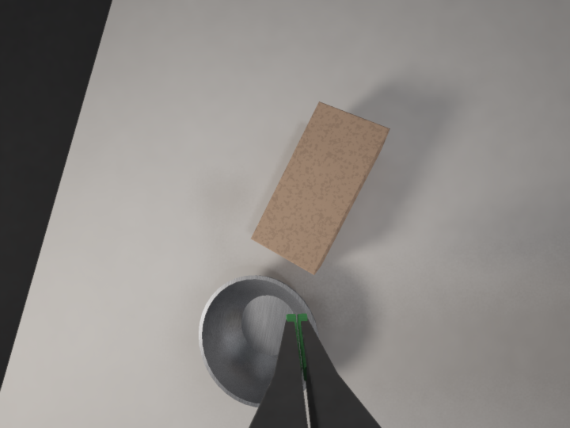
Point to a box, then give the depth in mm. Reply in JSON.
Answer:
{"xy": [320, 185], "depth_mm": 180}

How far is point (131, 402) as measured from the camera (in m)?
0.264

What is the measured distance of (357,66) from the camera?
0.749ft

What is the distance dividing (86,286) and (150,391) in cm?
13.4

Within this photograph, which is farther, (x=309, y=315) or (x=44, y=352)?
(x=44, y=352)

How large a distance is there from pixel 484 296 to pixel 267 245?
0.171 m

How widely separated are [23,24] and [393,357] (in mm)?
665

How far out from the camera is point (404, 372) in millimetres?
205

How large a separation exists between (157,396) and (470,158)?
1.193ft

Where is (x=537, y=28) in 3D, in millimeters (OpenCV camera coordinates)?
(195, -143, 197)

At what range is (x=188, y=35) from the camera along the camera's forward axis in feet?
0.899

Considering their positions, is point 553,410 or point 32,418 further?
point 32,418

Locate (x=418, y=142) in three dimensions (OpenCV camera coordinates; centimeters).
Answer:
(11.1, -6.0, 21.2)

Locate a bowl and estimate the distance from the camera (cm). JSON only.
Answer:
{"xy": [248, 334], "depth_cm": 23.4}

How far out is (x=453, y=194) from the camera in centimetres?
20.4

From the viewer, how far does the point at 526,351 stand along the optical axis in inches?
7.34

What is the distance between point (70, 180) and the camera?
0.302 m

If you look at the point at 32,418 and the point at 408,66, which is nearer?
the point at 408,66

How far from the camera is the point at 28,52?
1.332 feet
